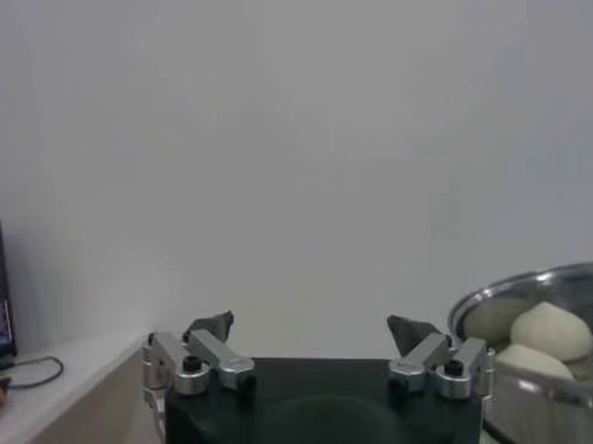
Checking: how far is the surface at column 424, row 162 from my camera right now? About 65.1 cm.
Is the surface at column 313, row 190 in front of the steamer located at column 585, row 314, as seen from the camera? No.
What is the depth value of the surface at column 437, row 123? About 64.4 cm.
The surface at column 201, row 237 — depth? About 70.3 cm.
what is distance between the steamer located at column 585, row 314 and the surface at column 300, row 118 About 48.0 cm.
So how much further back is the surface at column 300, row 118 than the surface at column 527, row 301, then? About 21.4 cm.
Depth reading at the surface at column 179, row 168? About 70.0 cm.
